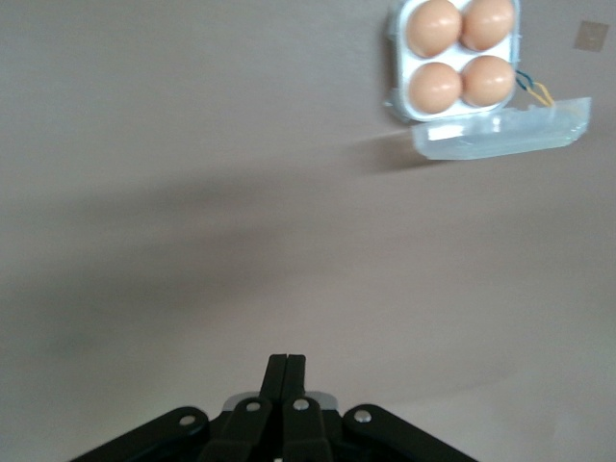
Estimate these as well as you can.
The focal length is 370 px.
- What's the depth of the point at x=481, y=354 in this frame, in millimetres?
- approx. 463 millimetres
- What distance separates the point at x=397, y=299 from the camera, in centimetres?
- approx. 42.6 centimetres
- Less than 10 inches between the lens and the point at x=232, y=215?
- no
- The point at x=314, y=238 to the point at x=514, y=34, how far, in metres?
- approx. 0.254 metres
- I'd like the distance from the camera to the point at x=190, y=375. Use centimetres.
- approx. 43.2 centimetres
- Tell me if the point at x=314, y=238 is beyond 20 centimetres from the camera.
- yes
